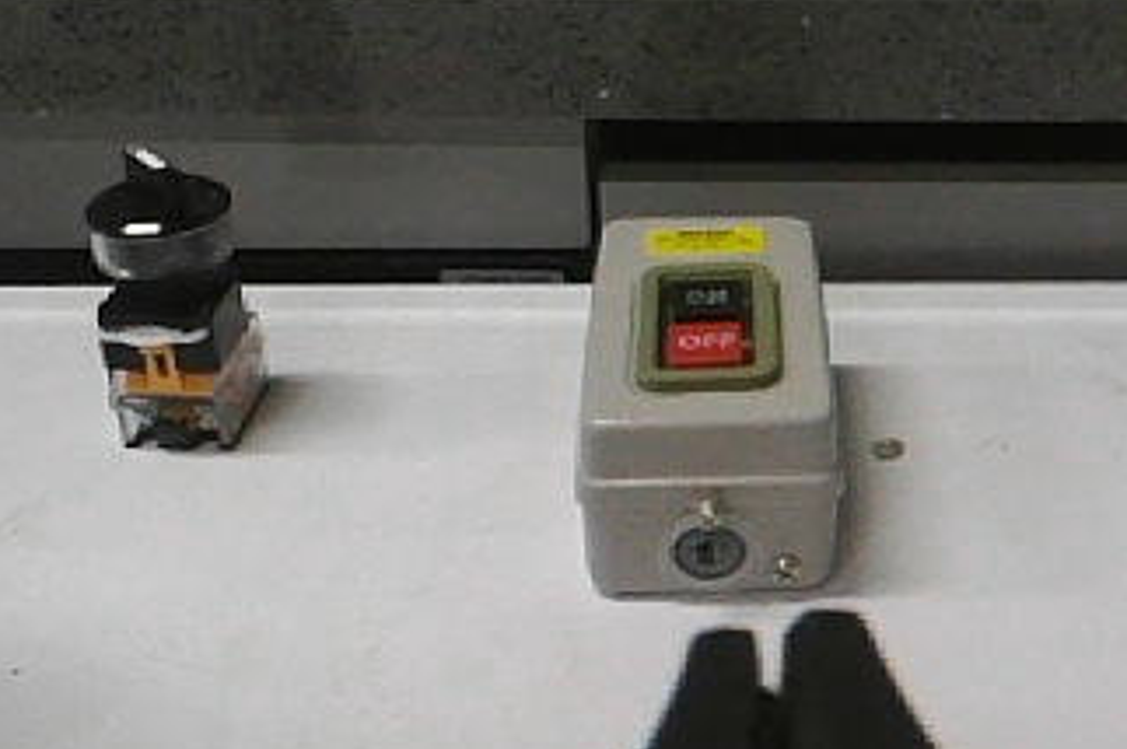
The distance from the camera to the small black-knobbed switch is 42.7 cm.
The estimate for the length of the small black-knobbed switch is 7.8 cm.
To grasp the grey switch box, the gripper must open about 5.7 cm.
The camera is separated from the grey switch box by 38.2 cm.
